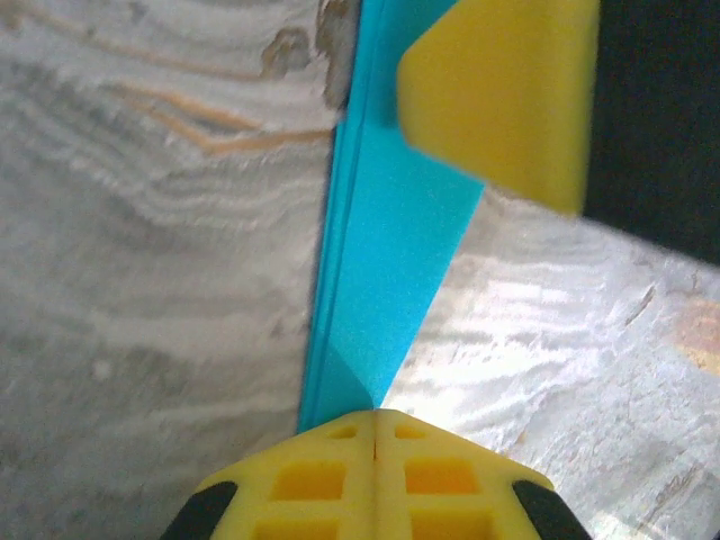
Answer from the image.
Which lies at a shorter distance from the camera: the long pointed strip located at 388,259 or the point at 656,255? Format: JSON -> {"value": "long pointed strip located at 388,259"}
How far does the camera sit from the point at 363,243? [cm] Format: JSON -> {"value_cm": 8}
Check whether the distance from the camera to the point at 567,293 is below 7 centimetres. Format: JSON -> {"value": false}
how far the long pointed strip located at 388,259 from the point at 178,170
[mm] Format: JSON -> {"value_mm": 42}
